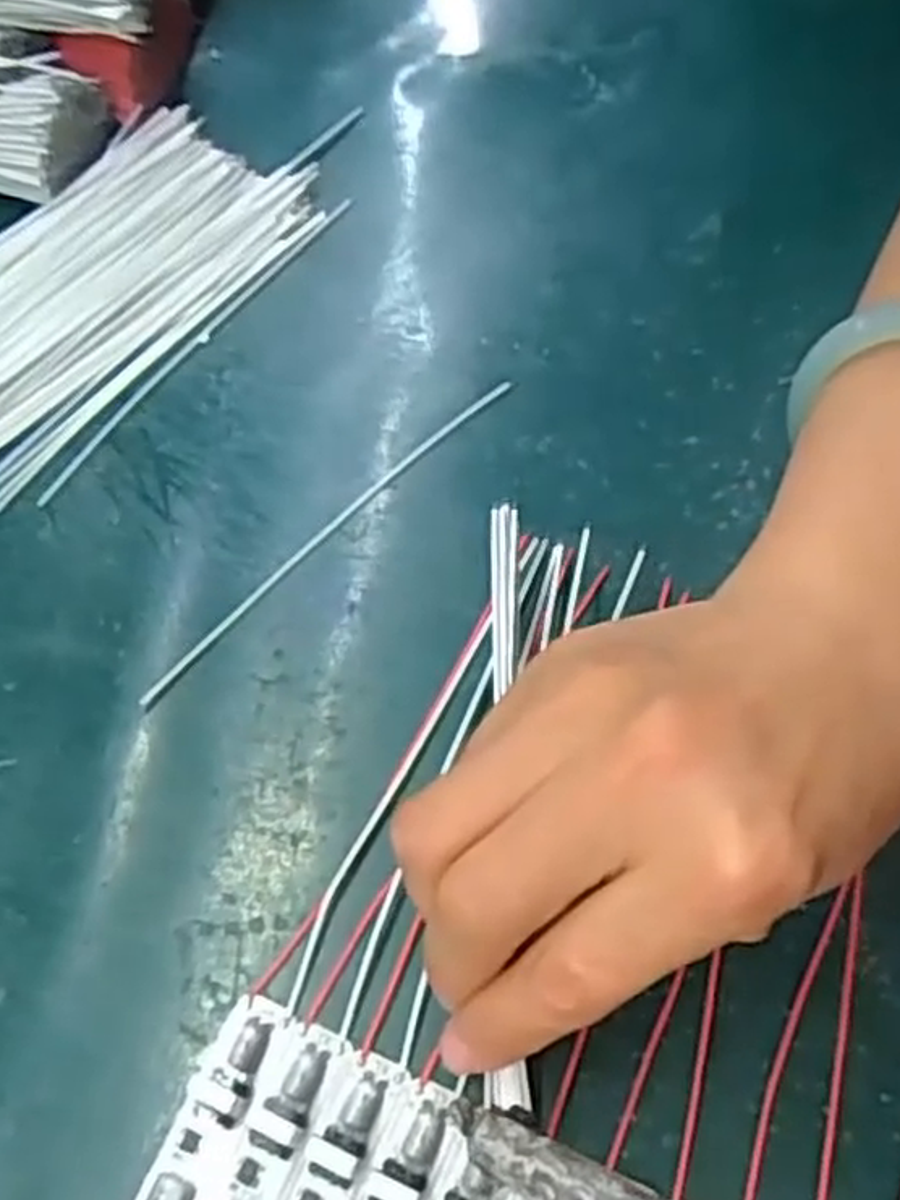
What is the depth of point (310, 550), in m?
0.32
